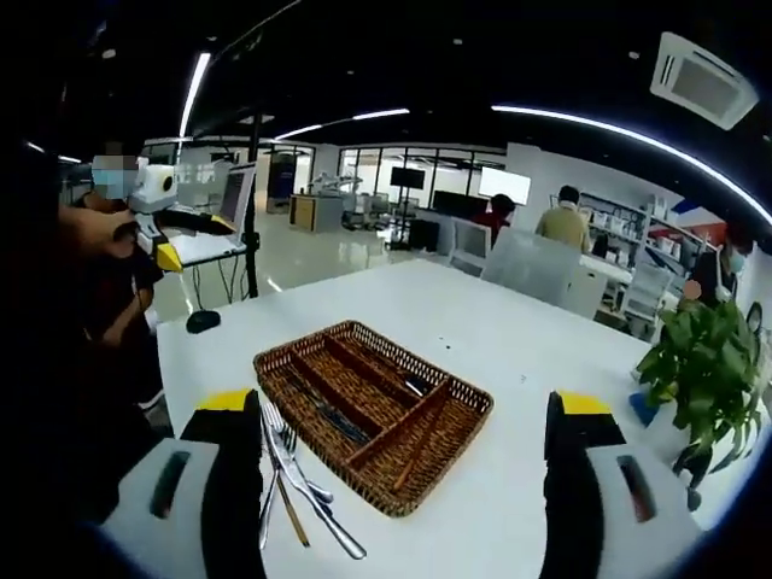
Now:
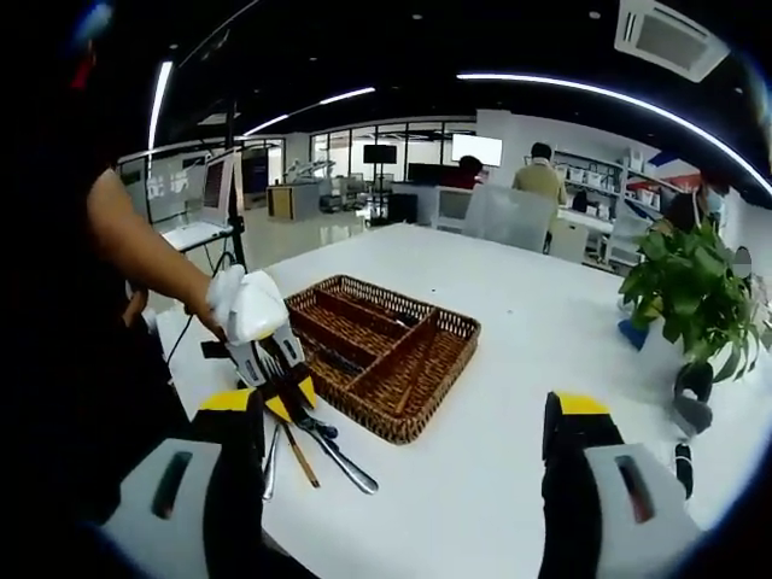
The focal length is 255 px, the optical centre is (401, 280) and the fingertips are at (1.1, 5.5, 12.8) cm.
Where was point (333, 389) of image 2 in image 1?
[333, 458]
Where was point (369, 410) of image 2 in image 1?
[368, 487]
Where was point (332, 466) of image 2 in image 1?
[324, 529]
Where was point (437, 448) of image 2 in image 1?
[435, 524]
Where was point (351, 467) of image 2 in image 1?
[343, 533]
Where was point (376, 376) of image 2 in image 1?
[379, 446]
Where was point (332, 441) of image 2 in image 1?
[327, 506]
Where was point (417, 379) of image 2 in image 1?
[421, 452]
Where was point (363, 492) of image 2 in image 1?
[352, 558]
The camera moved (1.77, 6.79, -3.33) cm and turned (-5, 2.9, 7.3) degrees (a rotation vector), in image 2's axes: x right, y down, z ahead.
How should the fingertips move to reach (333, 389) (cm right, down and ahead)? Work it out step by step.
Match in image 1: (333, 458)
Lens distortion: too large to triangulate
Estimated depth ≈ 29.9 cm
Right of the camera ≈ -8.7 cm
Down from the camera ≈ 14.0 cm
Offset = (right, down, depth) − fingertips = (-8.7, 14.0, 29.9) − (1.1, 5.5, 12.8) = (-9.8, 8.5, 17.1) cm
Between the fingers? no
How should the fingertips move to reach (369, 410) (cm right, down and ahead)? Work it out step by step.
Match in image 1: (368, 487)
Lens distortion: too large to triangulate
Estimated depth ≈ 26.8 cm
Right of the camera ≈ -3.7 cm
Down from the camera ≈ 15.2 cm
Offset = (right, down, depth) − fingertips = (-3.7, 15.2, 26.8) − (1.1, 5.5, 12.8) = (-4.8, 9.7, 14.0) cm
Between the fingers? no
